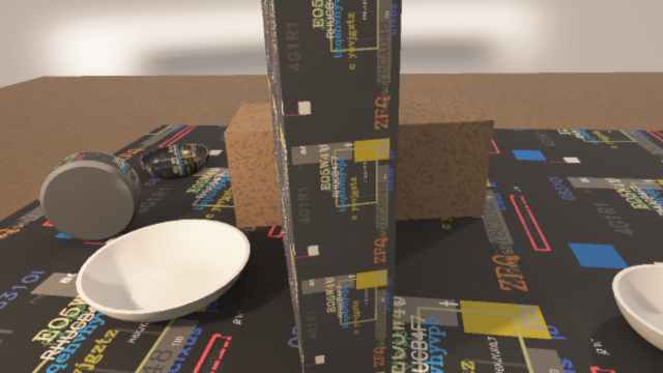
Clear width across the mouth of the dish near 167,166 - 8.6 cm
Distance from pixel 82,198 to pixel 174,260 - 11.1 cm
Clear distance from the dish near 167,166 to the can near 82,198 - 10.2 cm
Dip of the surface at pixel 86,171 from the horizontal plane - 88°
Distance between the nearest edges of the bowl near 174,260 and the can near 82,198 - 4.3 cm
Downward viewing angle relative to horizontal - 24°
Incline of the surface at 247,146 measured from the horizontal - 90°
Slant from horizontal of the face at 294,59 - 90°
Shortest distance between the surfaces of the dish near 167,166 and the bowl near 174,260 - 17.0 cm
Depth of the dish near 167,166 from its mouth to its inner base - 1.6 cm
